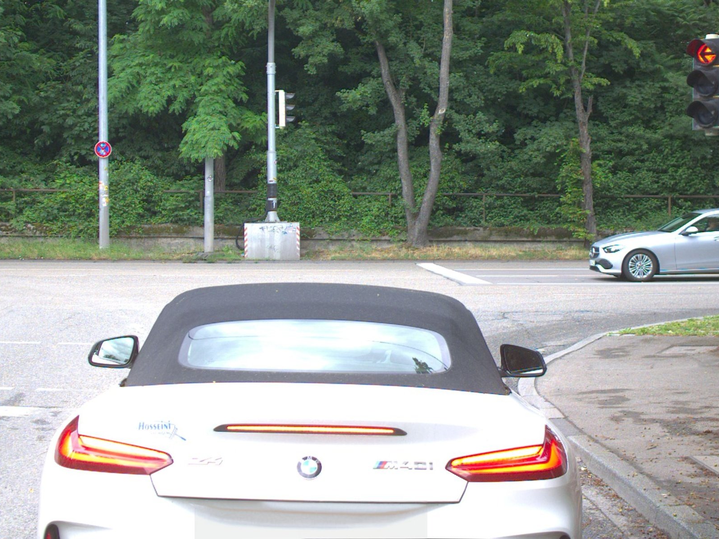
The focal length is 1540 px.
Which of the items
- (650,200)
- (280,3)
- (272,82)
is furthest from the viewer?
(272,82)

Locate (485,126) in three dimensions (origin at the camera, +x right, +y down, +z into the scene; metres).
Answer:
(3.29, -3.71, 40.29)

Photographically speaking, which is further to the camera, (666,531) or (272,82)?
(272,82)

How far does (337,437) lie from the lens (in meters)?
4.66

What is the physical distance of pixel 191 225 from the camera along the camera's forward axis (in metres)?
40.8

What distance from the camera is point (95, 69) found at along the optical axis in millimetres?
43414

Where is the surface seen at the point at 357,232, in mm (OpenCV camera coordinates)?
(-66, -969, 40781)

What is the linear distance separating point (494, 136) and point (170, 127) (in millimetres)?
9070

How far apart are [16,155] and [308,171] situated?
27.4ft

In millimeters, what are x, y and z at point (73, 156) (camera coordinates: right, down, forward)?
(-8086, -3168, 43355)

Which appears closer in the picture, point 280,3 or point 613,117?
point 280,3

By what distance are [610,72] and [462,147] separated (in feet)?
15.6

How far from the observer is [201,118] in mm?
43594

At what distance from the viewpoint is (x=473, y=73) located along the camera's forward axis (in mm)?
41294

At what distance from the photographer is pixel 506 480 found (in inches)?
187

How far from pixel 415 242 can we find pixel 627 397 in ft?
89.8

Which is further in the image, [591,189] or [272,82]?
[272,82]

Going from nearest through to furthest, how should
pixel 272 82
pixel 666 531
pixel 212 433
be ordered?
1. pixel 212 433
2. pixel 666 531
3. pixel 272 82

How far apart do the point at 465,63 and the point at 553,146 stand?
3301 millimetres

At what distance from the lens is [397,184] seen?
137ft

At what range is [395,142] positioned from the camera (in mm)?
40576

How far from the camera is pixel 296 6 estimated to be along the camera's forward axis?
146ft

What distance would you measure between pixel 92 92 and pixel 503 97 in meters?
11.4
